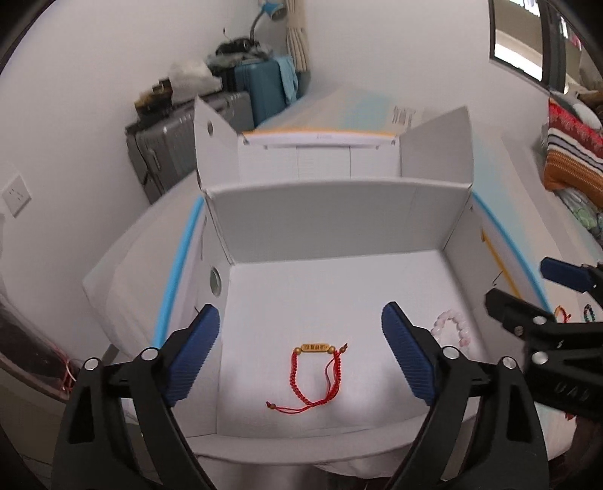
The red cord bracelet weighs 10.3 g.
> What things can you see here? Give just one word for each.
Box, bracelets, suitcase, curtain, window, gripper
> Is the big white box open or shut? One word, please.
Open
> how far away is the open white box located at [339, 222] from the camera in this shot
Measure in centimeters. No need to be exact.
about 27 cm
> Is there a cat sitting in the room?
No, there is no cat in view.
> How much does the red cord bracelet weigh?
10.3 g
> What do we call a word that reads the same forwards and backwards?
A word that reads the same both ways is called a palindrome.
